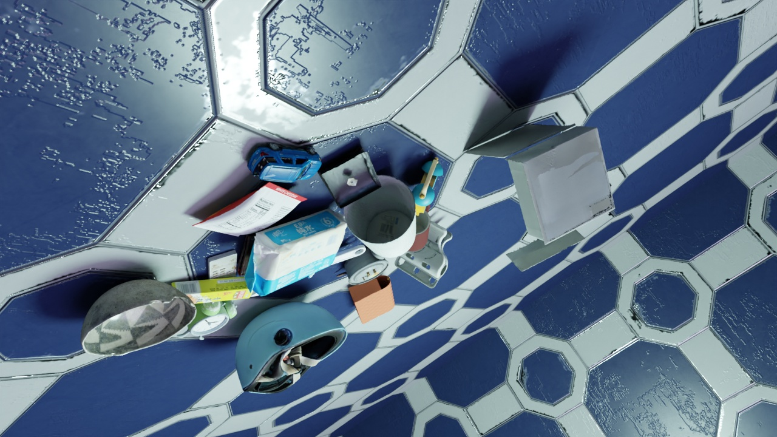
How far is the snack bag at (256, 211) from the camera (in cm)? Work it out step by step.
Edge pixels: (194, 226), (305, 198)
Physical size ≈ 18.6 cm
Size in the image = √((305 − 194)² + (226 − 198)²) = 114 px
Focal length ≈ 560 px
Distance from the camera = focal length × physical size / size in the image = 560 × 18.6 / 114 = 91.4 cm
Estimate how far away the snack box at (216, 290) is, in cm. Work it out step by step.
Edge pixels: (172, 286), (245, 280)
Physical size ≈ 13.6 cm
Size in the image = √((245 − 172)² + (286 − 280)²) = 73 px
Distance from the camera = focal length × physical size / size in the image = 560 × 13.6 / 73 = 104.3 cm
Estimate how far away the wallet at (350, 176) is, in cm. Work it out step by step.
Edge pixels: (330, 192), (374, 168)
Physical size ≈ 8.7 cm
Size in the image = √((374 − 330)² + (192 − 168)²) = 50 px
Distance from the camera = focal length × physical size / size in the image = 560 × 8.7 / 50 = 97.4 cm
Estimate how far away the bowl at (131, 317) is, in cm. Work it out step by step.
Edge pixels: (80, 341), (195, 306)
Physical size ≈ 20.0 cm
Size in the image = √((195 − 80)² + (341 − 306)²) = 120 px
Distance from the camera = focal length × physical size / size in the image = 560 × 20.0 / 120 = 93.3 cm
